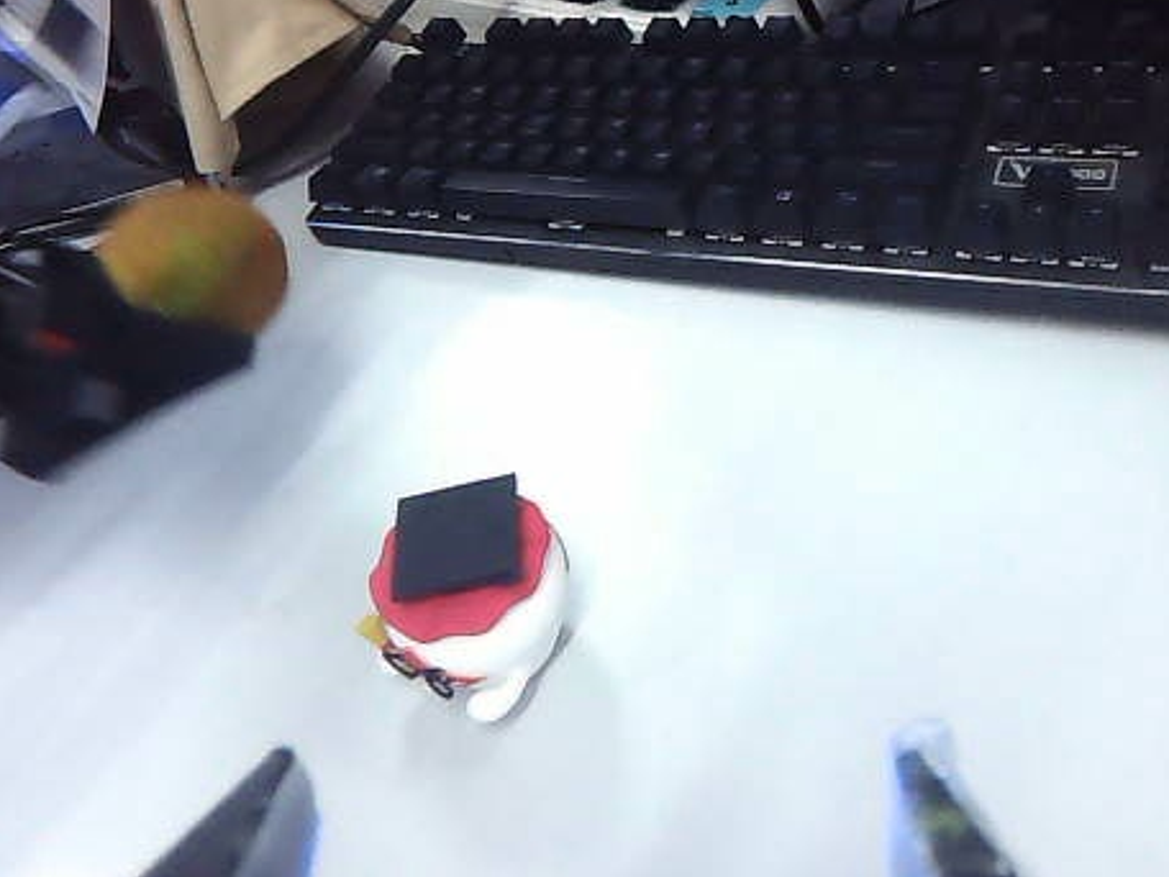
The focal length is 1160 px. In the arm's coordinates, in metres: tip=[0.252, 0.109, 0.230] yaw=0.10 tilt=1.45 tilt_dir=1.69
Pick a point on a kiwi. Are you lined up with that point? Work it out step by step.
Kiwi: pixel (201, 260)
Where the gripper would land if lowered vertically: below the image
Offset right in the image ≈ -0.169 m
Offset up in the image ≈ 0.232 m
Image right, in the arm's axes = (cos(yaw), sin(yaw)) = (cos(0.10), sin(0.10)) = (0.995, 0.100)
Image up, in the arm's axes = (-sin(yaw), cos(yaw)) = (-0.100, 0.995)
Move = offset right × image right + offset up × image up = -0.169 × (0.995, 0.100) + 0.232 × (-0.100, 0.995) = (-0.191, 0.214) m
Target = tip + move = (0.252, 0.109) + (-0.191, 0.214) = (0.061, 0.323) m
Distance to move = √((-0.191)² + 0.214²) = 0.287 m
Lined up (within 0.02 m)? 0.287 ≥ 0.02, so no
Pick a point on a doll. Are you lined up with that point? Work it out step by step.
Doll: pixel (467, 596)
Where the gripper would land if lowered vertically: below the image
Offset right in the image ≈ -0.088 m
Offset up in the image ≈ 0.146 m
Image right, in the arm's axes = (cos(yaw), sin(yaw)) = (cos(0.10), sin(0.10)) = (0.995, 0.100)
Image up, in the arm's axes = (-sin(yaw), cos(yaw)) = (-0.100, 0.995)
Move = offset right × image right + offset up × image up = -0.088 × (0.995, 0.100) + 0.146 × (-0.100, 0.995) = (-0.102, 0.136) m
Target = tip + move = (0.252, 0.109) + (-0.102, 0.136) = (0.150, 0.245) m
Distance to move = √((-0.102)² + 0.136²) = 0.170 m
Lined up (within 0.02 m)? 0.170 ≥ 0.02, so no
